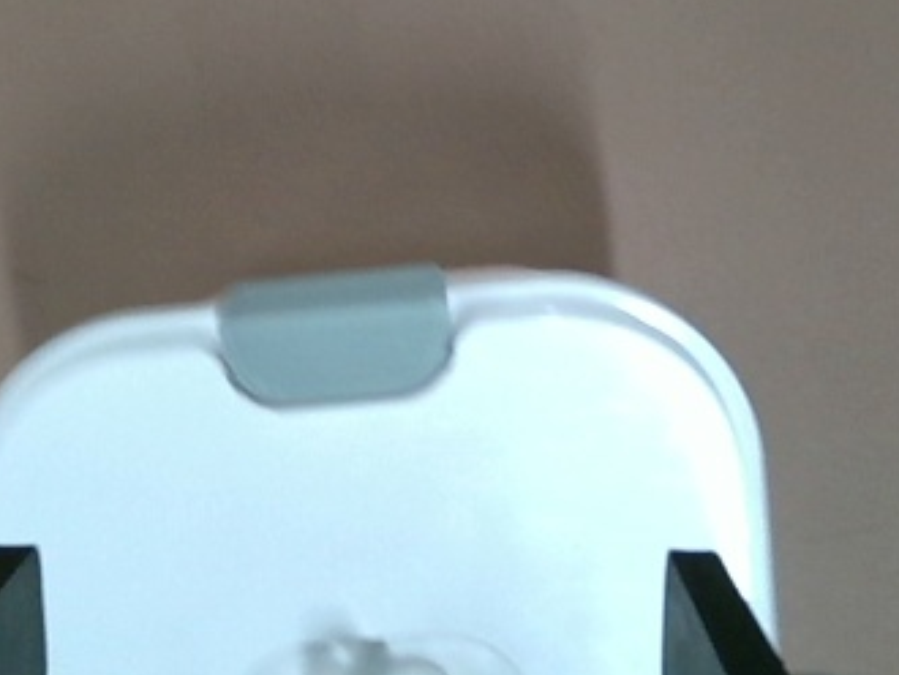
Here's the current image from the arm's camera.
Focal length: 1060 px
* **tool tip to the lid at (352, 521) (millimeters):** 147
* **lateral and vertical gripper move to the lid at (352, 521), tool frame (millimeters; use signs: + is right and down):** (-10, 42)
